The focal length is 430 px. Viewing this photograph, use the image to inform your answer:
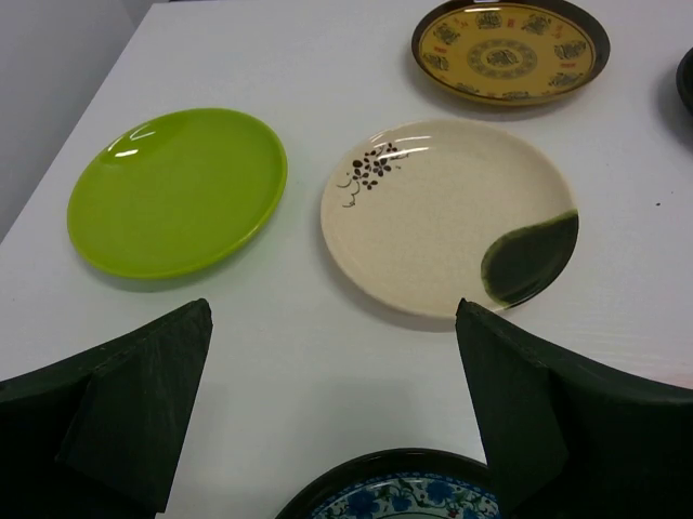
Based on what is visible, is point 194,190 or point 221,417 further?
point 194,190

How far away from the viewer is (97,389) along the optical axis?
0.277 feet

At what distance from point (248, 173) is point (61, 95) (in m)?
0.254

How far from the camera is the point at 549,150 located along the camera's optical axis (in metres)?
0.295

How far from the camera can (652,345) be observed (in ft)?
0.702

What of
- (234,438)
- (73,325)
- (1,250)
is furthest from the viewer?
(1,250)

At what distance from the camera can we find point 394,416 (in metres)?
0.208

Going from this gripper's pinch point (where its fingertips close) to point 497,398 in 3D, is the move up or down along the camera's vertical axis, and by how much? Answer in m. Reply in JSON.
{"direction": "down", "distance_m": 0.018}

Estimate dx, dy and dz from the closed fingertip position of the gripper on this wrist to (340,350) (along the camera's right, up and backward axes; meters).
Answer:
(0.001, -0.031, -0.080)

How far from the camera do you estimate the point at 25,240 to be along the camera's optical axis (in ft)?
0.972

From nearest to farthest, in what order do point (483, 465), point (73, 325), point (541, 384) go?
point (541, 384)
point (483, 465)
point (73, 325)

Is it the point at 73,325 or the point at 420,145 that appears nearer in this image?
the point at 73,325

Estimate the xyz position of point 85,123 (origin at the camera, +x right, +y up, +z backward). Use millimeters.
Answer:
(-230, 118, -364)

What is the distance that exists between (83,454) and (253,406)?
0.143m

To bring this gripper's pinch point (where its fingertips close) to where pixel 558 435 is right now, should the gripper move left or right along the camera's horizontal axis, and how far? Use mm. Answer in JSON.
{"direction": "right", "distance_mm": 45}

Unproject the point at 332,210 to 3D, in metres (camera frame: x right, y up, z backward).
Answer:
(-0.011, 0.032, -0.272)

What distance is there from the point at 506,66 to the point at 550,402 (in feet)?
1.105

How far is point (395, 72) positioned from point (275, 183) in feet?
0.515

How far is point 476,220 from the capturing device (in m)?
0.265

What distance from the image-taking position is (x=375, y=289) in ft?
0.790

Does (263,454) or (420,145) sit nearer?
(263,454)

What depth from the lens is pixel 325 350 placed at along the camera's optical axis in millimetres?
230

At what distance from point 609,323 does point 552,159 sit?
12.3cm

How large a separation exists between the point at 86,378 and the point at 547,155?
0.298 m

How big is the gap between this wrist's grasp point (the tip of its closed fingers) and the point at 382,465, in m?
0.085

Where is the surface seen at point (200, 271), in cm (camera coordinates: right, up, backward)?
(-9.4, -0.7, -26.7)

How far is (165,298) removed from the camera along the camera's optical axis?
10.18 inches
